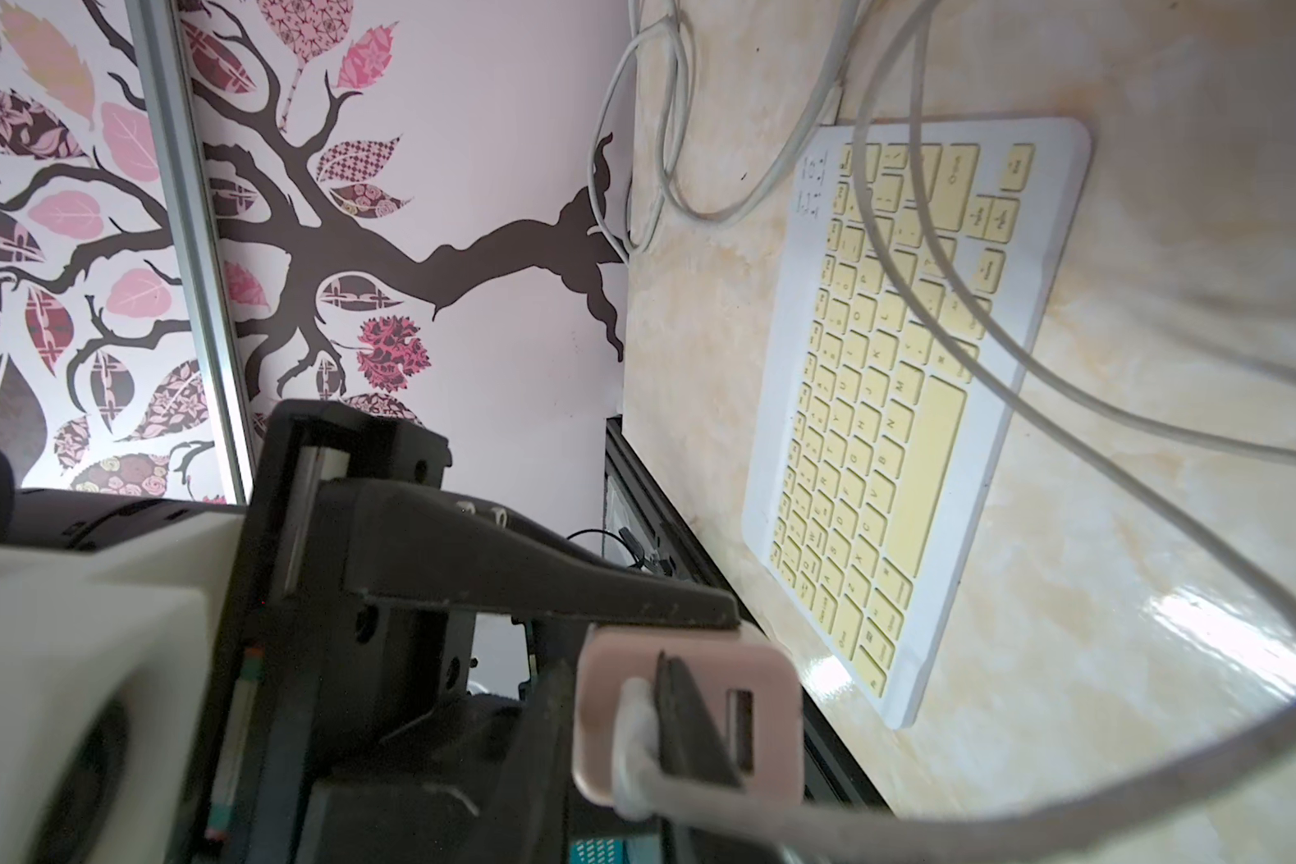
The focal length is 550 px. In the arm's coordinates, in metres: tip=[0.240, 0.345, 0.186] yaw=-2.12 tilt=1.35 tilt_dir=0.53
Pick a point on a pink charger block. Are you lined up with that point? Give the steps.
Pink charger block: pixel (733, 660)
Spot straight below the gripper: (1279, 606)
Gap right in the image ≈ 0.000 m
Gap up in the image ≈ 0.002 m
Image right, in the arm's axes = (cos(yaw), sin(yaw)) = (cos(-2.12), sin(-2.12)) = (-0.522, -0.853)
Image up, in the arm's axes = (-sin(yaw), cos(yaw)) = (0.853, -0.522)
Move = gap right × image right + gap up × image up = 0.000 × (-0.522, -0.853) + 0.002 × (0.853, -0.522) = (0.002, -0.001) m
Goal = tip + move = (0.240, 0.345) + (0.002, -0.001) = (0.242, 0.344) m
Length of the move = √(0.002² + (-0.001)²) = 0.002 m
Lined up (within 0.02 m)? 0.002 < 0.02, so yes
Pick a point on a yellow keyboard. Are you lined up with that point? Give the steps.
Yellow keyboard: pixel (881, 431)
Spot straight below the gripper: (1279, 606)
Gap right in the image ≈ -0.126 m
Gap up in the image ≈ 0.032 m
Image right, in the arm's axes = (cos(yaw), sin(yaw)) = (cos(-2.12), sin(-2.12)) = (-0.522, -0.853)
Image up, in the arm's axes = (-sin(yaw), cos(yaw)) = (0.853, -0.522)
Move = gap right × image right + gap up × image up = -0.126 × (-0.522, -0.853) + 0.032 × (0.853, -0.522) = (0.093, 0.091) m
Goal = tip + move = (0.240, 0.345) + (0.093, 0.091) = (0.333, 0.436) m
Length of the move = √(0.093² + 0.091²) = 0.130 m
Lined up (within 0.02 m)? 0.130 ≥ 0.02, so no
